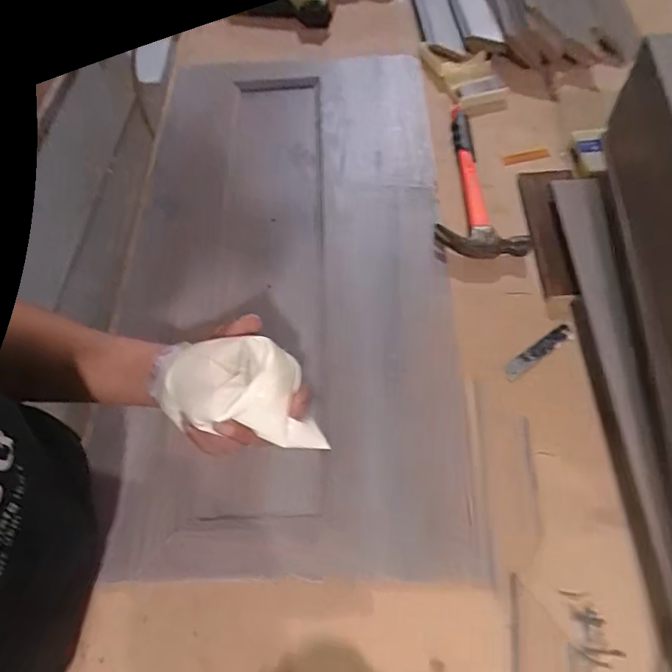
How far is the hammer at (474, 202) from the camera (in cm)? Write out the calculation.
Edges: (451, 109), (526, 255)
Actual span parallel to the image plane ≈ 20.5 cm
Apparent span = √((526 - 451)² + (255 - 109)²) = 164 px
Focal length ≈ 500 px
Depth = focal length · actual span / apparent span = 500 · 20.5 / 164 = 62.5 cm
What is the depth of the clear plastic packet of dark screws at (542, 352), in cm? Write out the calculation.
Edges: (505, 375), (570, 327)
Actual span parallel to the image plane ≈ 8.4 cm
Apparent span = √((570 - 505)² + (375 - 327)²) = 81 px
Depth = focal length · actual span / apparent span = 500 · 8.4 / 81 = 51.9 cm
